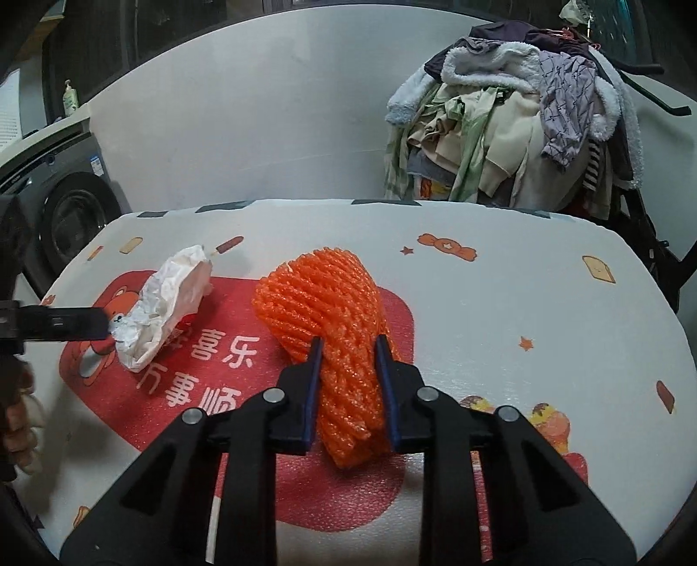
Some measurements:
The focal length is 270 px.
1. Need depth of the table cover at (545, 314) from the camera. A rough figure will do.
174 millimeters
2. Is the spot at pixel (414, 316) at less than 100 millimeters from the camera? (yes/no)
No
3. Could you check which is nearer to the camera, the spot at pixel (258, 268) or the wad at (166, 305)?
The wad at (166, 305)
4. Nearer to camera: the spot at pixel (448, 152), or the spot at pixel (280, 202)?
The spot at pixel (280, 202)
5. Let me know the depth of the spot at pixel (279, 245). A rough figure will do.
281 millimeters
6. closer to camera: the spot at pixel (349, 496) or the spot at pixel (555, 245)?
The spot at pixel (349, 496)
